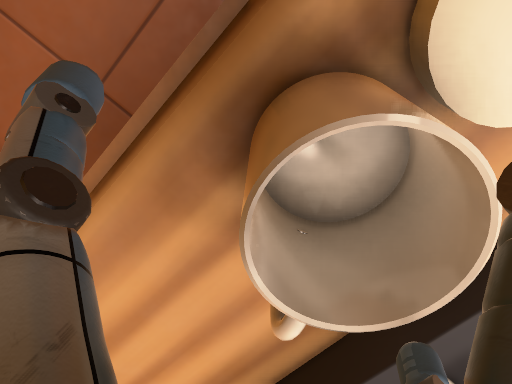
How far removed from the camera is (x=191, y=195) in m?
0.245

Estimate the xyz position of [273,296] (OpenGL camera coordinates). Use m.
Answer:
(0.007, -0.044, -0.164)

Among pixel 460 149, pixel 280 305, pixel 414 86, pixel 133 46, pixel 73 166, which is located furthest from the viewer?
pixel 133 46

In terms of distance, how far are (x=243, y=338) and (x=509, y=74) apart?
0.244 m

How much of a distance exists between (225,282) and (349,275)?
106 millimetres

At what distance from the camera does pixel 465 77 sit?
176 mm

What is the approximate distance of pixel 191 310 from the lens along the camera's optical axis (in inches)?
11.40

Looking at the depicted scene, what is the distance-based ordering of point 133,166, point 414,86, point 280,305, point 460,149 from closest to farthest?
point 460,149, point 280,305, point 414,86, point 133,166

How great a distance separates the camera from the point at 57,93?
0.083 m

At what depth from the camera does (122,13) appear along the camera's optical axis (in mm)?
873

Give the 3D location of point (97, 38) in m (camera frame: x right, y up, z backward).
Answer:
(-0.367, 0.356, -0.898)

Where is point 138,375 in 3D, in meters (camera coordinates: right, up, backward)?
(-0.098, -0.153, -0.324)

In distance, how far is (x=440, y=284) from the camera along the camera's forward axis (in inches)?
6.63

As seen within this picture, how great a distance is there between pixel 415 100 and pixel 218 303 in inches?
7.50

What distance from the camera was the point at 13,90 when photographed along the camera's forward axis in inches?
37.65

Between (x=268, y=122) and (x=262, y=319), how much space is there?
0.169 m

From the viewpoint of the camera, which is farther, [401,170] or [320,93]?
[401,170]

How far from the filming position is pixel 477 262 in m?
0.155

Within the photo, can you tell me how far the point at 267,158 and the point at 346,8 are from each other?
10.3 cm

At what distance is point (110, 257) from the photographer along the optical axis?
26.8cm

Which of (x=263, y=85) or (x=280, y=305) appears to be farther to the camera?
(x=263, y=85)

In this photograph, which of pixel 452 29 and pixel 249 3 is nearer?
pixel 452 29

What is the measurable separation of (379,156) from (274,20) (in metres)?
0.095
